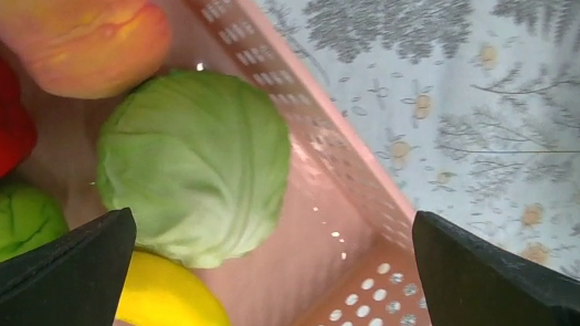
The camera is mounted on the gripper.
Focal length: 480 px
Using clock directions with 12 straight ahead, is the pale green cabbage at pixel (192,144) nearer 9 o'clock or 3 o'clock for someone behind the camera facing the same way?

9 o'clock

If one arm comes in from the left edge of the photo and another from the right, which arm is farther from the pale green cabbage, left or right?

right

